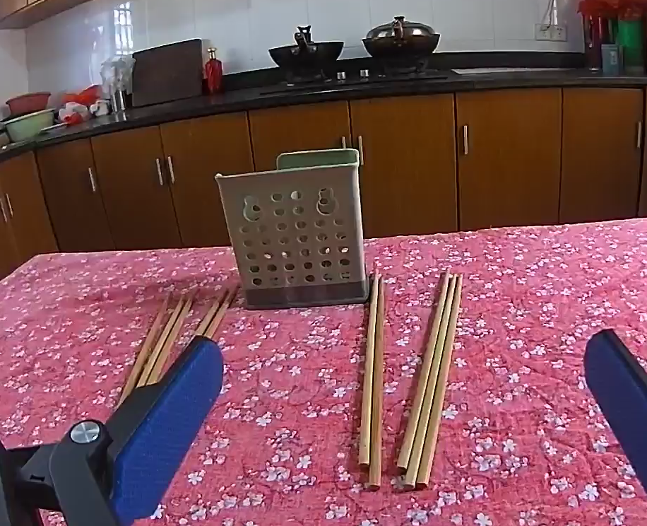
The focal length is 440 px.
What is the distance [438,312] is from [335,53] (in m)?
1.51

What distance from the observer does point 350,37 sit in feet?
6.06

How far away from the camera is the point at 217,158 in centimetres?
160.2

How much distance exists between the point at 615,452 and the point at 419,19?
6.608 ft

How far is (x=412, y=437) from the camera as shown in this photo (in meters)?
0.26

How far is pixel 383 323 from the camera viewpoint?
390 mm

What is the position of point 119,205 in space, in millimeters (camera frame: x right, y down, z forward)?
(-904, -222, 1752)

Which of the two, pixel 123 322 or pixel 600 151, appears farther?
pixel 600 151

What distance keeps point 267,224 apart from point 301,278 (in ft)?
0.21

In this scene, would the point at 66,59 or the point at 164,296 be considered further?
the point at 66,59

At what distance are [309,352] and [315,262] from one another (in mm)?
94

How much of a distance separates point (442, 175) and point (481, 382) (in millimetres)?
1331

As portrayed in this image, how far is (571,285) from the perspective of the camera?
396 mm

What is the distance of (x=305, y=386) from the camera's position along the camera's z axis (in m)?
0.33

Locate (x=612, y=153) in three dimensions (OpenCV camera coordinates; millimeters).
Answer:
(1108, -408, 1383)

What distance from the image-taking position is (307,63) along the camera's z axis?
1590 mm

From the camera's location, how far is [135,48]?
6.563ft

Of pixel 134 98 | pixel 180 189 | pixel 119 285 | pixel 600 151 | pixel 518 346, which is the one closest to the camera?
pixel 518 346

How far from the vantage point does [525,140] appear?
4.665 feet

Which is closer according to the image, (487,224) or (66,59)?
(487,224)

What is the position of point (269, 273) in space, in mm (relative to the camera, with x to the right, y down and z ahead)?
(-54, 11, 431)

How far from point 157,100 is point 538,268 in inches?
82.14

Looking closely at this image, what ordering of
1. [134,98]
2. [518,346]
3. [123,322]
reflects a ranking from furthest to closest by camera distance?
[134,98] > [123,322] > [518,346]
